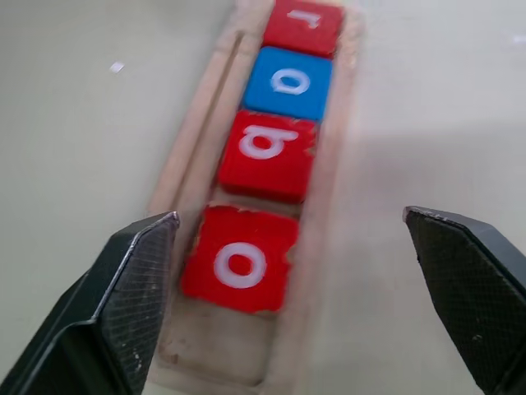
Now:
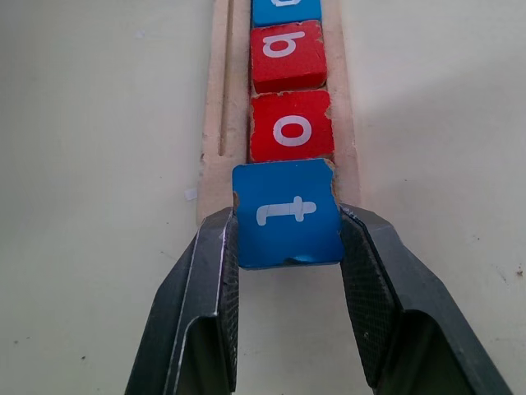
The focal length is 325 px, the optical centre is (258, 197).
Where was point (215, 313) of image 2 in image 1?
on the gripper
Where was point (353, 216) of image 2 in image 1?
on the gripper
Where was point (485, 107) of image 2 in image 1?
hidden
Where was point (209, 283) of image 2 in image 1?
on the gripper
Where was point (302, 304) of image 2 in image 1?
out of view
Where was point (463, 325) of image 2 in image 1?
on the gripper
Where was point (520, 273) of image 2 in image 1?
out of view
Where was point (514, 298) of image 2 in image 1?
out of view
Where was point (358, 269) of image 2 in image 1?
on the gripper
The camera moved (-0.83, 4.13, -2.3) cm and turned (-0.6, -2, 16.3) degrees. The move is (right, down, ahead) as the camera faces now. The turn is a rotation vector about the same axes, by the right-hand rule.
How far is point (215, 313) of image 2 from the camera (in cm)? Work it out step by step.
Match in image 1: it moves with the camera, so can't triangulate
Depth by eye ≈ 5.9 cm
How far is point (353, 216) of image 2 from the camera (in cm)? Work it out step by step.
Match in image 1: it moves with the camera, so can't triangulate
Depth by eye ≈ 8.6 cm
